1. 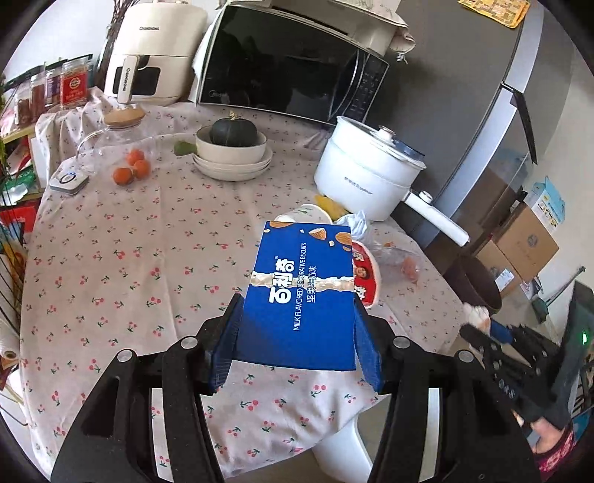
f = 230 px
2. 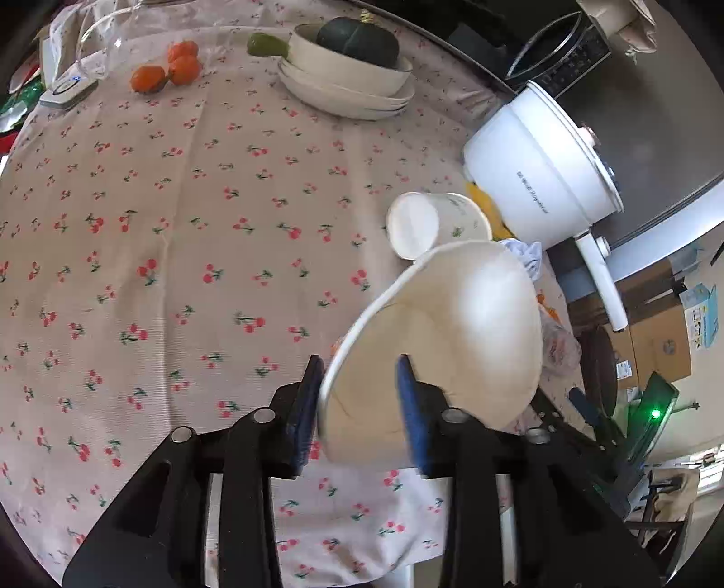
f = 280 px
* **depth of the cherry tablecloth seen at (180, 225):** 0.157m
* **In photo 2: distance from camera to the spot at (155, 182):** 0.154m
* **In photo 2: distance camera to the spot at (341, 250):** 0.213m
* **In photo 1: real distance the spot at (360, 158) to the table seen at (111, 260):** 0.457m
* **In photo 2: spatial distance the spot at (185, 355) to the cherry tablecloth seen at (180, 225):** 0.087m
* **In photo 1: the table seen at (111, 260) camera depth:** 0.229m
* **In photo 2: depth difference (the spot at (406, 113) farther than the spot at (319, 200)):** 0.124m
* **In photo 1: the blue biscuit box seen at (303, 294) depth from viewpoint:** 0.111m
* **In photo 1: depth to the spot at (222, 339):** 0.079m
